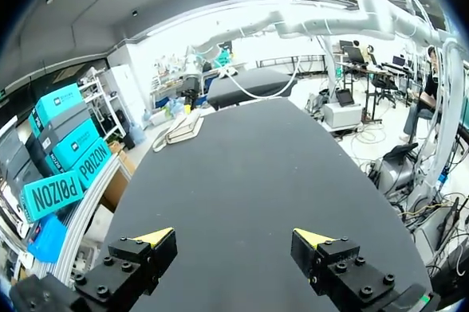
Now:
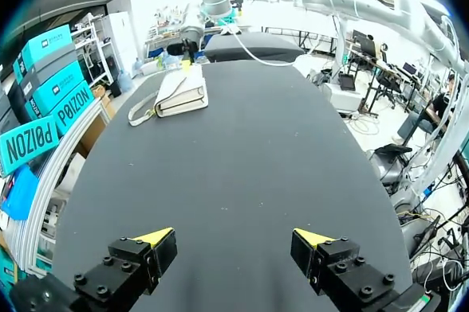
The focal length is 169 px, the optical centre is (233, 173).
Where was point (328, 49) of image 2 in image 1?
[321, 68]
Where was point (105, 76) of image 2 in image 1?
[117, 129]
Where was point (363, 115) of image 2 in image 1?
[368, 125]
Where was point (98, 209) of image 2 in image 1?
hidden
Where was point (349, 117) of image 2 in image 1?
[355, 131]
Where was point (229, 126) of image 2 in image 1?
[237, 173]
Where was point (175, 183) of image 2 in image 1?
[198, 227]
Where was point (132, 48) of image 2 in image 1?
[138, 100]
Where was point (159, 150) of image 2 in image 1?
[181, 201]
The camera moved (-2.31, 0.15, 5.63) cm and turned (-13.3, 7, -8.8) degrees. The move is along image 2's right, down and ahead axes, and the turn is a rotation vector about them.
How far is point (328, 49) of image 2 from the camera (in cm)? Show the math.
Match in image 1: (321, 68)
Lens distortion: too large to triangulate
Estimated depth ≈ 367.7 cm
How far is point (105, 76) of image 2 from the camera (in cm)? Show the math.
Match in image 1: (117, 129)
Lens distortion: too large to triangulate
Estimated depth ≈ 232.2 cm
